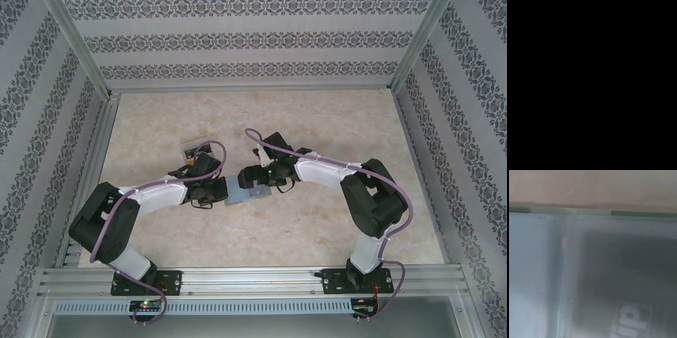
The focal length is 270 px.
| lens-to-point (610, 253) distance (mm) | 119 |
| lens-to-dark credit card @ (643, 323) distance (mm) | 112 |
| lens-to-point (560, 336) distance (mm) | 127 |
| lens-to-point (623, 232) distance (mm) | 118 |
